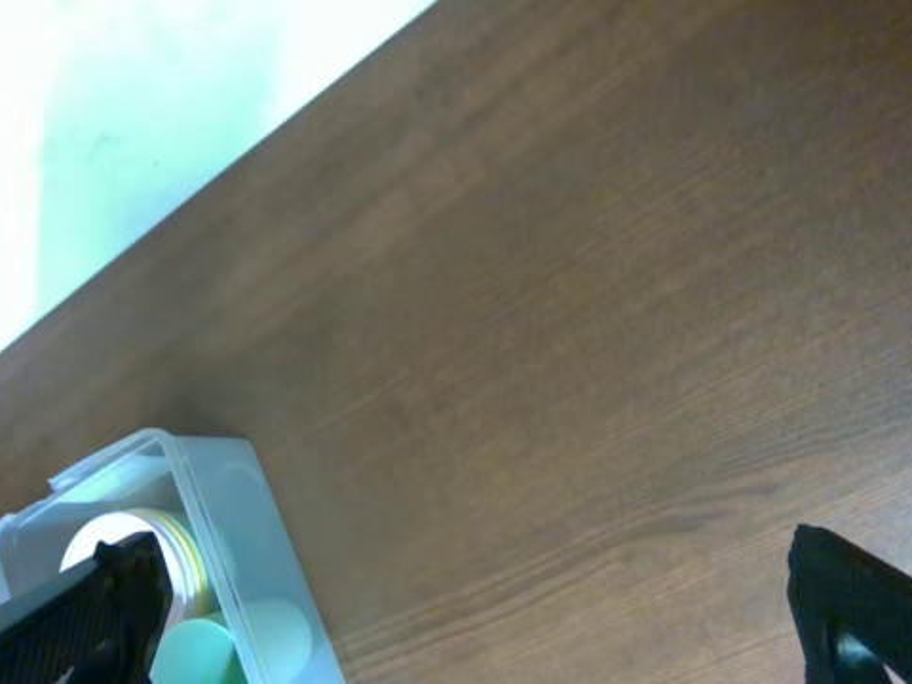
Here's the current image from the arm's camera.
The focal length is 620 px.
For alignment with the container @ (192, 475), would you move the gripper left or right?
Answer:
The answer is left.
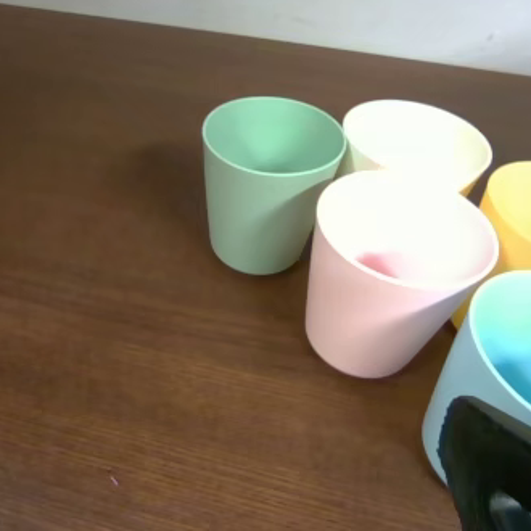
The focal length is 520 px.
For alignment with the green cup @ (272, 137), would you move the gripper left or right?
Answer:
The answer is right.
